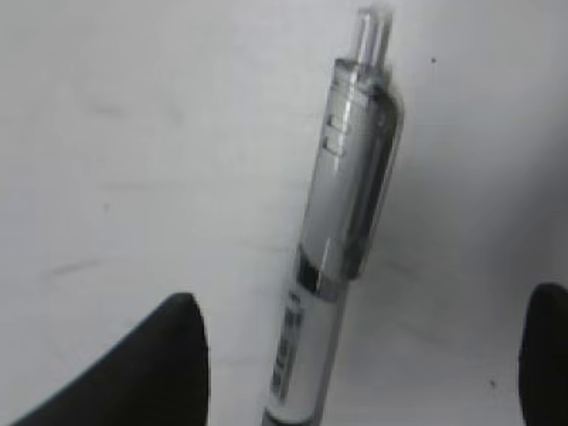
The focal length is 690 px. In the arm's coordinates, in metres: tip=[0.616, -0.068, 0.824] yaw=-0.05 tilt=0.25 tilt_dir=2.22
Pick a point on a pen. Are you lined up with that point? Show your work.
Pen: at (327, 297)
Spot straight below the gripper: (392, 265)
Gap right in the image ≈ -0.014 m
Gap up in the image ≈ -0.006 m
Image right, in the arm's axes = (cos(yaw), sin(yaw)) = (cos(-0.05), sin(-0.05)) = (0.999, -0.050)
Image up, in the arm's axes = (-sin(yaw), cos(yaw)) = (0.050, 0.999)
Move = gap right × image right + gap up × image up = -0.014 × (0.999, -0.050) + (-0.006) × (0.050, 0.999) = (-0.014, -0.005) m
Goal = tip + move = (0.616, -0.068) + (-0.014, -0.005) = (0.602, -0.073) m
Distance to move = √((-0.014)² + (-0.005)²) = 0.015 m
Lined up (within 0.02 m)? 0.015 < 0.02, so yes
